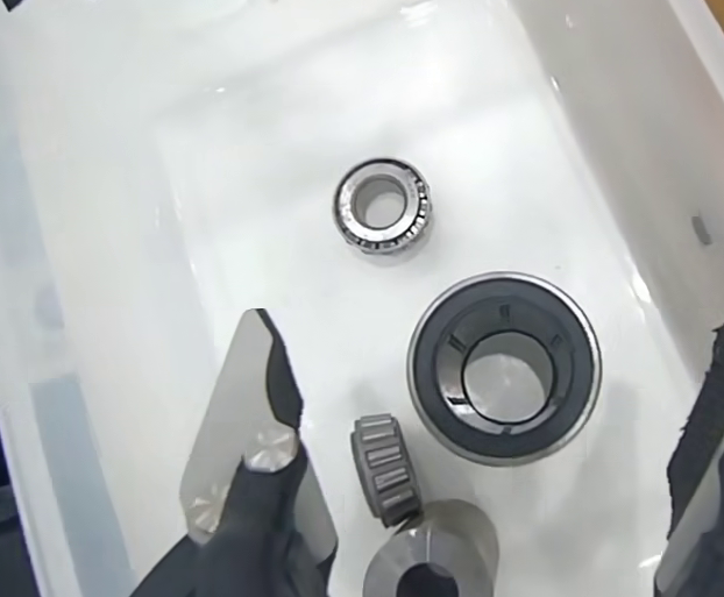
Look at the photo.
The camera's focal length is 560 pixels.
foreground pick, the point at x=99, y=36 vs the point at x=609, y=477:
The point at x=609, y=477.
depth reading for the point at x=593, y=319:
19.8 cm.
farther object (the point at x=370, y=42 | the point at x=503, y=495):
The point at x=370, y=42.
the point at x=445, y=576 depth from viewpoint:
15.9 cm.
true distance the point at x=593, y=319 to the point at x=609, y=477:
5.9 cm.
